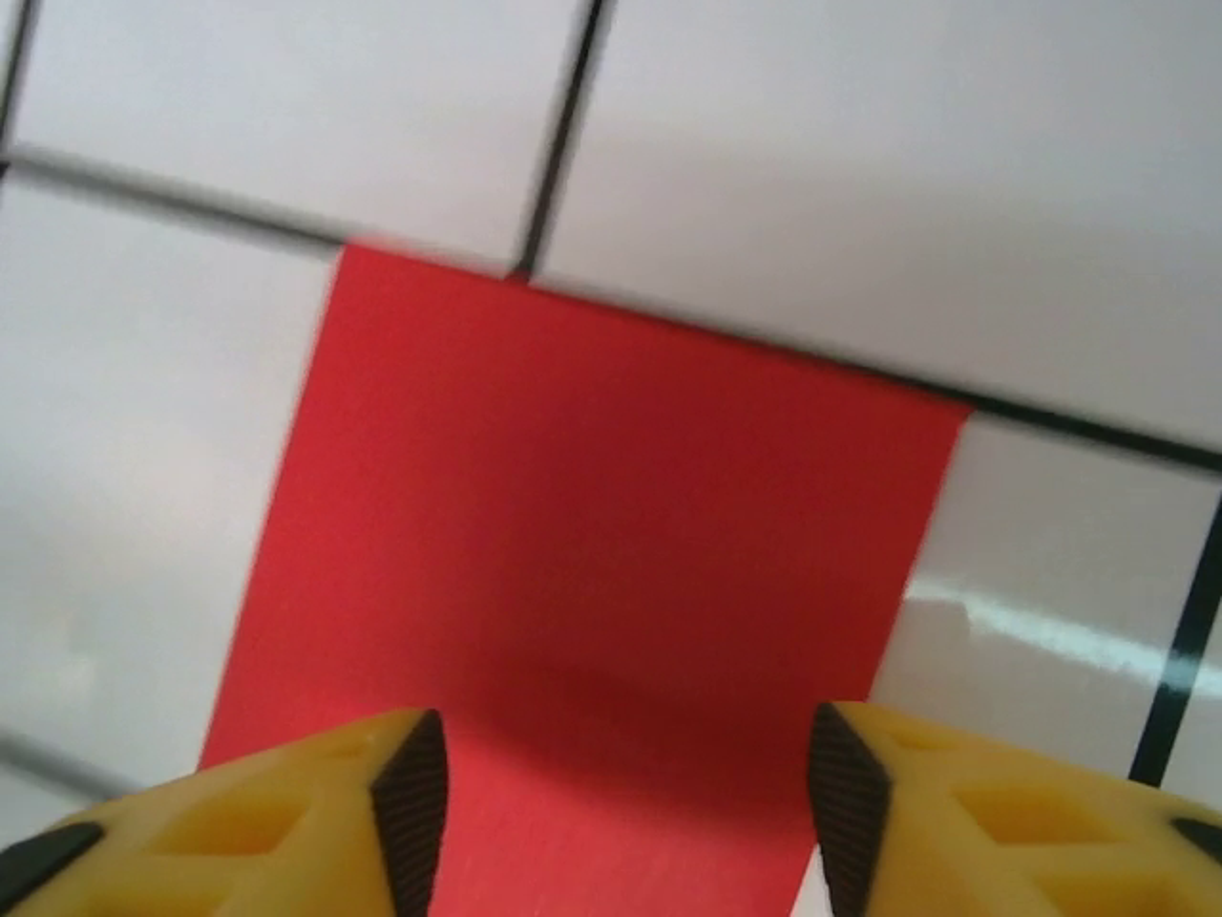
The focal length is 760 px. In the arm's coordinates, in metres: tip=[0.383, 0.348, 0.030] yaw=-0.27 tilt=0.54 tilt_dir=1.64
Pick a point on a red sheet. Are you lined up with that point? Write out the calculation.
Red sheet: pixel (600, 533)
Spot straight below the gripper: (648, 707)
Error right in the image ≈ -0.007 m
Error up in the image ≈ 0.025 m
Image right, in the arm's axes = (cos(yaw), sin(yaw)) = (cos(-0.27), sin(-0.27)) = (0.964, -0.267)
Image up, in the arm's axes = (-sin(yaw), cos(yaw)) = (0.267, 0.964)
Move = error right × image right + error up × image up = -0.007 × (0.964, -0.267) + 0.025 × (0.267, 0.964) = (0.000, 0.026) m
New position = tip + move = (0.383, 0.348) + (0.000, 0.026) = (0.383, 0.374) m
Length of the move = √(0.000² + 0.026²) = 0.026 m
Lined up (within 0.02 m)? 0.026 ≥ 0.02, so no
